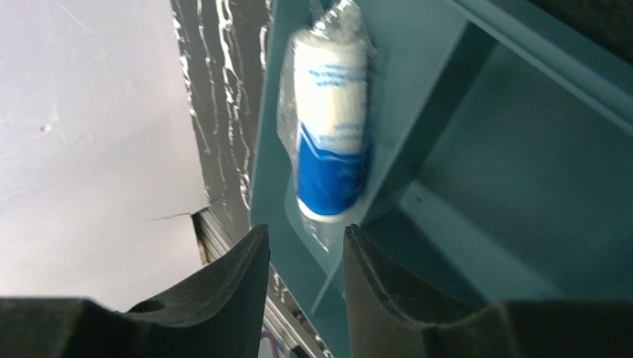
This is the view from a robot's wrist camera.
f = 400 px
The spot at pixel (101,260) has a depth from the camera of 45.7 centimeters.
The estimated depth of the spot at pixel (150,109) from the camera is 39.4 centimeters.
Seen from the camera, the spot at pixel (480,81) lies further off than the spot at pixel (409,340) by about 7.3 centimeters.
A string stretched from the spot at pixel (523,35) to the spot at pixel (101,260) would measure 49.2 centimeters.
